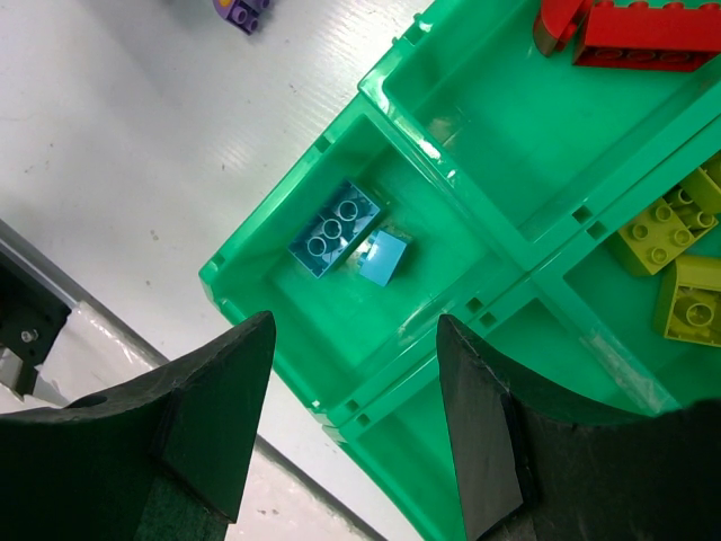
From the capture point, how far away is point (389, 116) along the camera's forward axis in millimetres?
209

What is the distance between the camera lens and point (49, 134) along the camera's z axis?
36.2 centimetres

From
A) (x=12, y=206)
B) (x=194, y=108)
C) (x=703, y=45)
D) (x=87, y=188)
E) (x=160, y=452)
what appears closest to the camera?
(x=160, y=452)

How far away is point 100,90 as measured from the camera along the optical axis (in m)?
0.343

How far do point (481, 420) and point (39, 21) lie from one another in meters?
0.444

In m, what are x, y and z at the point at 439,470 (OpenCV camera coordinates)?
(0.051, 0.146, 0.319)

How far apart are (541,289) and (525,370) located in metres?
0.119

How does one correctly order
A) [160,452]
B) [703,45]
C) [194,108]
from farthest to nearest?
1. [194,108]
2. [703,45]
3. [160,452]

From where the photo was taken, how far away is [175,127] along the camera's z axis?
1.088ft

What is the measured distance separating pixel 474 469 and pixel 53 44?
432mm

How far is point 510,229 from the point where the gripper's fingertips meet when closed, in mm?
95

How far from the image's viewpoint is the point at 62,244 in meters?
0.378

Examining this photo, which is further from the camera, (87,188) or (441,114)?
(87,188)

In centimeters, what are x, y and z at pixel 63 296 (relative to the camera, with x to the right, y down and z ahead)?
(-26.8, 2.5, 38.4)

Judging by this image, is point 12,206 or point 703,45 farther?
point 12,206

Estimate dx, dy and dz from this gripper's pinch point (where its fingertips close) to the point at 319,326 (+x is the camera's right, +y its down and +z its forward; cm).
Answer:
(-3.1, 2.4, 17.9)

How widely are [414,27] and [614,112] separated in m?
0.134

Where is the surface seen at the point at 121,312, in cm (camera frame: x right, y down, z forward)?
(-21.1, 3.8, 37.4)

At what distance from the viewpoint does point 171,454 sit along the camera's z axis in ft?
0.248

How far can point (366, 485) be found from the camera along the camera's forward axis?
0.341 meters

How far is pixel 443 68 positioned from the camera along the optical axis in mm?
252

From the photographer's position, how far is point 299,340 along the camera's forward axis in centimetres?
31.4

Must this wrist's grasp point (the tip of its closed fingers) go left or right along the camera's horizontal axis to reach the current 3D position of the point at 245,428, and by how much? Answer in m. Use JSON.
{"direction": "left", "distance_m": 0.028}

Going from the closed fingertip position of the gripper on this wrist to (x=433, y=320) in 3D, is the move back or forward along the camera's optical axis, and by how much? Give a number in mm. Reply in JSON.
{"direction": "forward", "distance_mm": 88}

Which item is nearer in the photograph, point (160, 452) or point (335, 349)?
point (160, 452)

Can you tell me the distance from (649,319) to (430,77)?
0.194 m

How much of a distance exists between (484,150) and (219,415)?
0.759 feet
